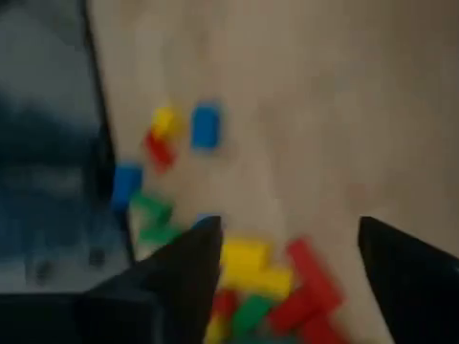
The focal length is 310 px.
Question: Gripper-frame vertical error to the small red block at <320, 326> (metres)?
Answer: 0.240 metres down

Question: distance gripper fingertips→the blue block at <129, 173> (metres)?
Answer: 0.405 metres

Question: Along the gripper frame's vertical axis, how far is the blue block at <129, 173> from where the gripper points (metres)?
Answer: 0.106 metres down

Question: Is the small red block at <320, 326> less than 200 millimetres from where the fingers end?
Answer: No

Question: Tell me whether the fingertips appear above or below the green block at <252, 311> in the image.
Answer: Above

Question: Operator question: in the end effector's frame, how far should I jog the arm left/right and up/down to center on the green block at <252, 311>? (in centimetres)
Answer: 2.0 centimetres to the left, 24.3 centimetres down

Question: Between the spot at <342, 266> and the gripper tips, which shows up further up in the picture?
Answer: The gripper tips

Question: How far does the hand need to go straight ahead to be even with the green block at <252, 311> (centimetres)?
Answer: 20.7 centimetres

